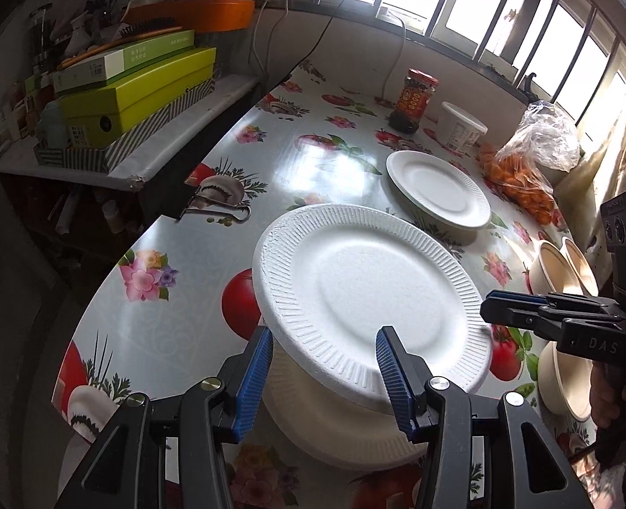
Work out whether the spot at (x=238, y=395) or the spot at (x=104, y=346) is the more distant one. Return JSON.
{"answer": "spot at (x=104, y=346)"}

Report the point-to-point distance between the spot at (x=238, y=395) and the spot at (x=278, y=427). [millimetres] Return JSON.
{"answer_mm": 102}

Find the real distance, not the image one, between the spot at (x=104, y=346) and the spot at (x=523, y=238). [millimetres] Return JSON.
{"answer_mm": 571}

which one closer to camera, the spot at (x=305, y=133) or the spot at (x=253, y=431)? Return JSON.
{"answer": "spot at (x=253, y=431)"}

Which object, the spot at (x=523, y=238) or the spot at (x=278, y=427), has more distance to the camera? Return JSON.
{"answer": "spot at (x=523, y=238)"}

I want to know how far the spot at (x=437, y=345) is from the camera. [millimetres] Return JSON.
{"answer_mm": 162}

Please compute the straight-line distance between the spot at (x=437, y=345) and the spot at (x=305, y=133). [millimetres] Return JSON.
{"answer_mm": 348}

